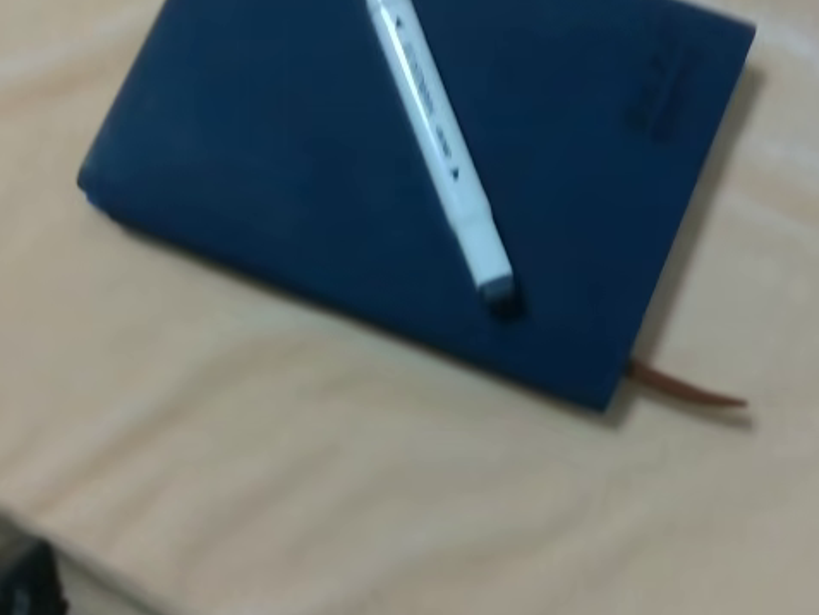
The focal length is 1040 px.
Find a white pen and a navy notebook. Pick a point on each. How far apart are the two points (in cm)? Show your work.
White pen: at (394, 16), depth: about 37.2 cm
Navy notebook: at (256, 148), depth: about 38.3 cm
Difference in the image plane: about 6.7 cm
Depth difference = 38.3 - 37.2 = 1.1 cm
Straight-line distance = sqrt(difference in the image plane^2 + depth difference^2) = sqrt(6.7^2 + 1.1^2) = 6.8 cm
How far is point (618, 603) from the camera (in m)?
0.361
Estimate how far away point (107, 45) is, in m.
0.407
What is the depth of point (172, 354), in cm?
38.1
